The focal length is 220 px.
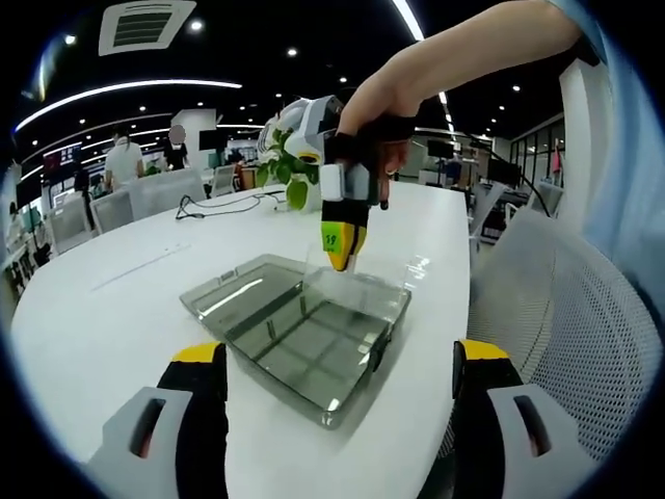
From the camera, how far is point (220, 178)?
8.122ft

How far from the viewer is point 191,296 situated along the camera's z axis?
228 millimetres

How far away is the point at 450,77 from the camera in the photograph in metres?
0.13

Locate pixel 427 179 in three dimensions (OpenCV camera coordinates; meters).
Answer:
(2.118, -1.639, 4.716)

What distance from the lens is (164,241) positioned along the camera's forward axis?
18.16 inches

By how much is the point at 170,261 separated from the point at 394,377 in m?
0.46

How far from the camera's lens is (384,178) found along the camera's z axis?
0.21 metres

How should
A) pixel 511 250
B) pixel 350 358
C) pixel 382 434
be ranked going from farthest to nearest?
pixel 511 250, pixel 350 358, pixel 382 434

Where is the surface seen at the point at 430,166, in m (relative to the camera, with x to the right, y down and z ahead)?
(2.282, -2.013, 4.808)

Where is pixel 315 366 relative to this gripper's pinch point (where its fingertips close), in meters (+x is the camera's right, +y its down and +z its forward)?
(-0.025, 0.054, 0.071)

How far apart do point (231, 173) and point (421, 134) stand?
4.91 metres

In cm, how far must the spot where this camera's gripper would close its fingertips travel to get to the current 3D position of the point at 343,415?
8.0

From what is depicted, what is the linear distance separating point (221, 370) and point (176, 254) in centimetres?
44.9

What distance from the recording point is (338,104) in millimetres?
201

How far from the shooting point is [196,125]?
369.7cm

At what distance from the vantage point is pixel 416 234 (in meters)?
0.55

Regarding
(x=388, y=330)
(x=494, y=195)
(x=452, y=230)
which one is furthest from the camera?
(x=494, y=195)

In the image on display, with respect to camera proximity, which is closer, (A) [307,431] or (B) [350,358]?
(A) [307,431]

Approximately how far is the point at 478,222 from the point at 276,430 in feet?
4.70

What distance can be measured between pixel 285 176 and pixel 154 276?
0.47 metres

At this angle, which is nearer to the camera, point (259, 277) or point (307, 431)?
point (307, 431)

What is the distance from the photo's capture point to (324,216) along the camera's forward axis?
20.0cm

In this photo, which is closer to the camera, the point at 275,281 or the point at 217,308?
the point at 217,308

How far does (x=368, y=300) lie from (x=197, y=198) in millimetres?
1169

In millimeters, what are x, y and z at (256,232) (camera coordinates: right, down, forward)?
(-209, -41, 532)

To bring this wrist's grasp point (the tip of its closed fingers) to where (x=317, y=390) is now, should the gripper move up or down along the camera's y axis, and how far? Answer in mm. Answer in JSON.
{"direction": "down", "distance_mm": 65}

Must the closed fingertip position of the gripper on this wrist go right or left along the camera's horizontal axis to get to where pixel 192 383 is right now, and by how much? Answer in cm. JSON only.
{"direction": "left", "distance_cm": 5.9}
